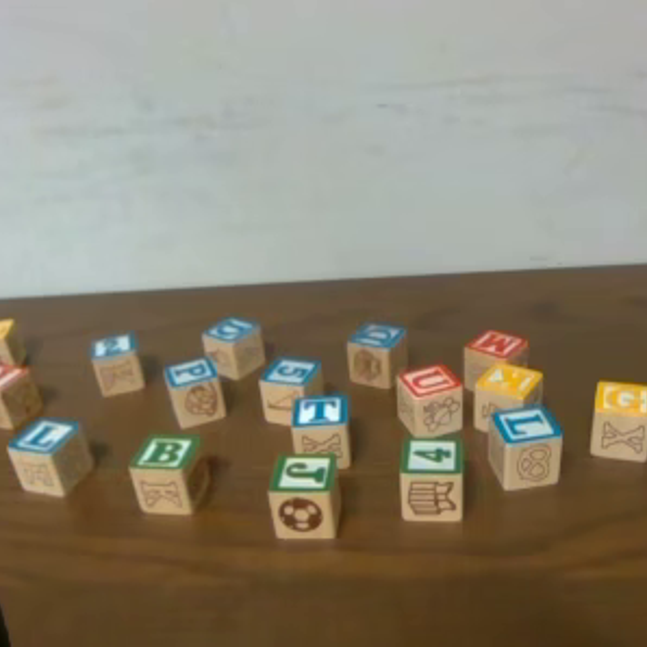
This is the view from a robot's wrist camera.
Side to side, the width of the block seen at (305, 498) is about 1.3 inches.
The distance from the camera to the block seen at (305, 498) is 13.2 inches.
